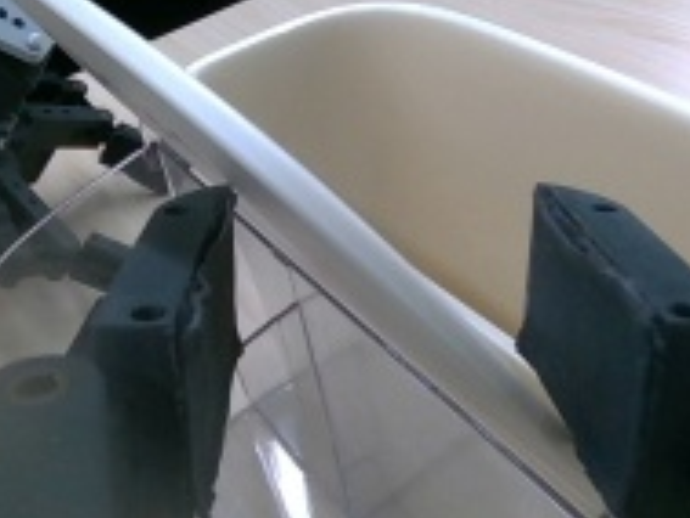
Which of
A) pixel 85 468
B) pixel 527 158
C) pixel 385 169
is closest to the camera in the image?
pixel 85 468

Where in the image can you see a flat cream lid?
[275, 191]

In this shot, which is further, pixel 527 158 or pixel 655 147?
pixel 527 158

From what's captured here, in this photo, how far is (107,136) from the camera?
0.389 m

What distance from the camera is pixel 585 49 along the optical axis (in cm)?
46.4

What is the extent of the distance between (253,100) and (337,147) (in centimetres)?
3.4

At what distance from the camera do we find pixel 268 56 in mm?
226

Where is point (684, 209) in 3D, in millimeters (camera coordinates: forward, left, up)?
(178, -75, 11)

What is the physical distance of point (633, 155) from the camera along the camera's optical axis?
18.4 cm

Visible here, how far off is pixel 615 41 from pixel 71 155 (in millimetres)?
325

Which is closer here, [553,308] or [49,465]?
[49,465]

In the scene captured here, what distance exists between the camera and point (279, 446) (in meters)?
0.285

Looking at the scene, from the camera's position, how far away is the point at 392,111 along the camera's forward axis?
0.244m

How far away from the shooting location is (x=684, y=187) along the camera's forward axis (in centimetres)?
17.6

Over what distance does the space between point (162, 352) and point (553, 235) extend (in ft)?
0.155

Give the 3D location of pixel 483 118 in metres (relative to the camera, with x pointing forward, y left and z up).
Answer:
(0.220, -0.038, 0.039)

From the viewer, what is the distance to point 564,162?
204 mm

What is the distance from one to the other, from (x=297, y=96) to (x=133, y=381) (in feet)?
0.564
